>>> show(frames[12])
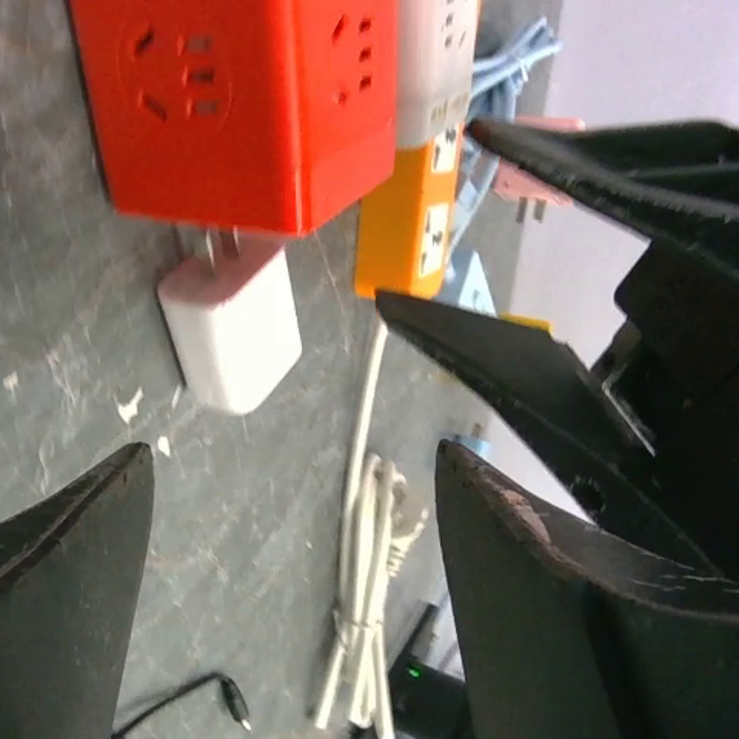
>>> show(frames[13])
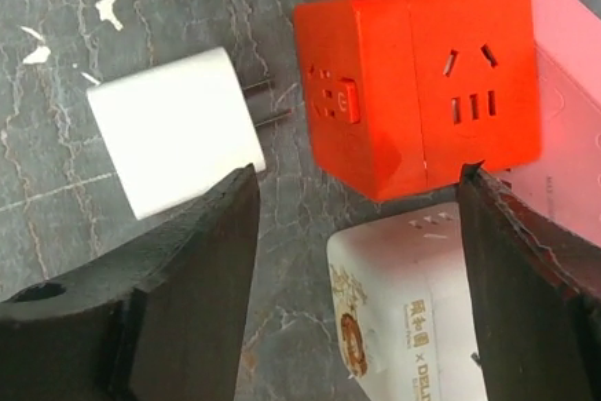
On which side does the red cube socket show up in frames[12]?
left
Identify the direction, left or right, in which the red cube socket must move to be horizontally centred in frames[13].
left
